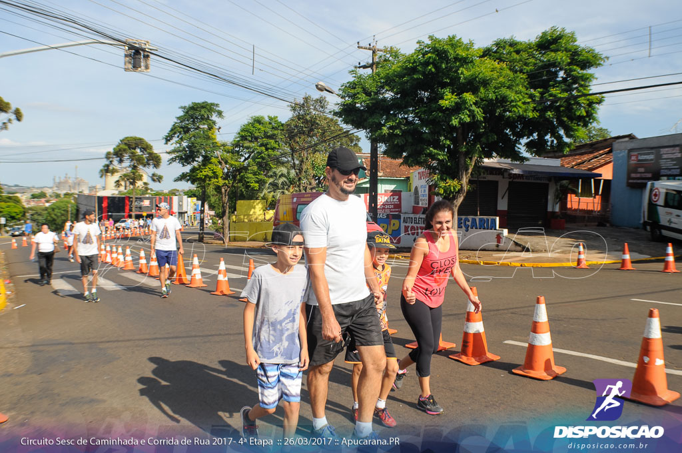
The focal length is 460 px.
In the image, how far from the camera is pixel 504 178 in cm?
2612

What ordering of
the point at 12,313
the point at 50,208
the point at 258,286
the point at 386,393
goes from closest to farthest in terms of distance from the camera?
1. the point at 258,286
2. the point at 386,393
3. the point at 12,313
4. the point at 50,208

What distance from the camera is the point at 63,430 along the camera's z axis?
3676 mm

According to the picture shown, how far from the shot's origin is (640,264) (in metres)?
15.2

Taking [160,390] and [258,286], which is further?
[160,390]

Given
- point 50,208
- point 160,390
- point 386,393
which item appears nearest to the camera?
point 386,393

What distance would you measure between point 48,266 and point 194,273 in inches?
197

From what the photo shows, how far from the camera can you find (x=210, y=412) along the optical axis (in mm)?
3949

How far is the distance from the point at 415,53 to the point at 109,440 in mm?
16422

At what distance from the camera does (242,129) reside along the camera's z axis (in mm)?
37656

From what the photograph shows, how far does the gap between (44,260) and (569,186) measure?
87.5 feet

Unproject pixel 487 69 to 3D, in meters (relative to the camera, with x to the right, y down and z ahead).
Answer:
(5.18, -5.56, 16.28)

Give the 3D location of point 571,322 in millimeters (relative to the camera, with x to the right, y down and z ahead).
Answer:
(3514, 1470, 7020)

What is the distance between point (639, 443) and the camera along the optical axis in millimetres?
3314

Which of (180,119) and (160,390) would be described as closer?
(160,390)

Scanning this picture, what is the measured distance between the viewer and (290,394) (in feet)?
10.1

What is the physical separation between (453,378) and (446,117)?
13425 mm

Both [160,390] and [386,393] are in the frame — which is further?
[160,390]

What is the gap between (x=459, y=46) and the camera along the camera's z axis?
644 inches

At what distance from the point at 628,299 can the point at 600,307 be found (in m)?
1.22

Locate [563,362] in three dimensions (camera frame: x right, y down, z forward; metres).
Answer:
(2.48, 1.52, 5.12)

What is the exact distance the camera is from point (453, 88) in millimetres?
16781

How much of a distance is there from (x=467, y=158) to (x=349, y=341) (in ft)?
54.5
